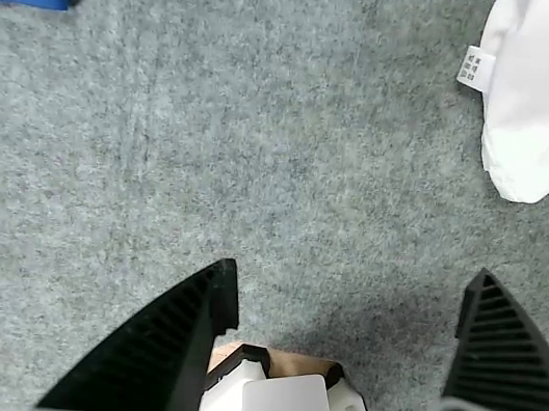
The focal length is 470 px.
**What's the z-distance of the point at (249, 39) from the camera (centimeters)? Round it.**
approximately 19 cm

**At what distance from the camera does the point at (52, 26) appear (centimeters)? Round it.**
approximately 19 cm

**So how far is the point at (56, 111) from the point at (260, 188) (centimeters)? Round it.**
approximately 9 cm

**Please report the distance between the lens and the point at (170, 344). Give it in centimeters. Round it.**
approximately 9 cm

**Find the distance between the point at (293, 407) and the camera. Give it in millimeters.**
approximately 215 mm

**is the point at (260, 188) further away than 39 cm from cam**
nope

